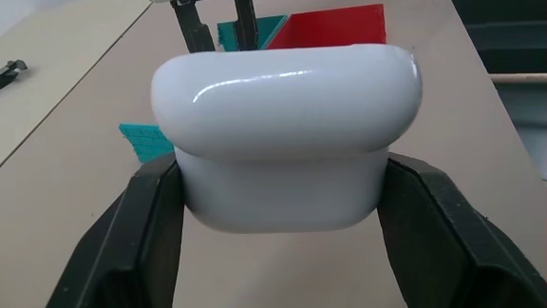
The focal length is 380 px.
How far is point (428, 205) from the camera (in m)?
0.071
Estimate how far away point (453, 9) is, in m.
0.293
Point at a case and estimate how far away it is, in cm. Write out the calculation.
Position in the image: (287, 143)
Edge pixels: (174, 146), (403, 134)
Size in the image = sqrt((403 - 174)^2 + (146 - 134)^2) = 229 px
Real size: about 4.4 cm
Distance = focal length * real size / size in the image = 380 * 4.4 / 229 = 7.3 cm
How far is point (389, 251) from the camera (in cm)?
8.9
